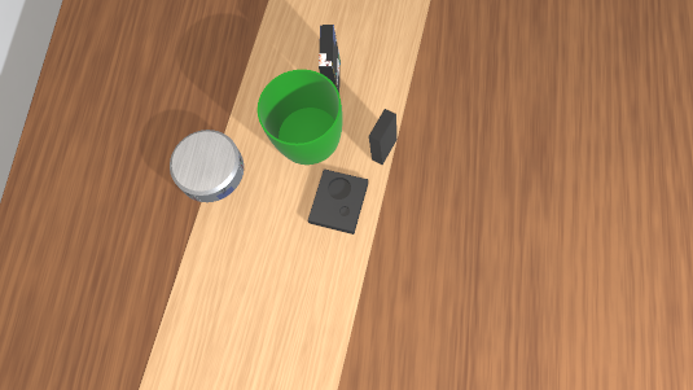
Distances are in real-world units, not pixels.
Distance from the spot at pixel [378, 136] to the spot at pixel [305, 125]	5.2in
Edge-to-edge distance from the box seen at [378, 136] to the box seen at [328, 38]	3.1in
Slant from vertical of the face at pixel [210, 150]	90 deg
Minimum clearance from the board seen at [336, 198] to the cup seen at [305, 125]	0.5in
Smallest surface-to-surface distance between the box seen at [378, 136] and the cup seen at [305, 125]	1.5in
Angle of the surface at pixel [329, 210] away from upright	90 deg
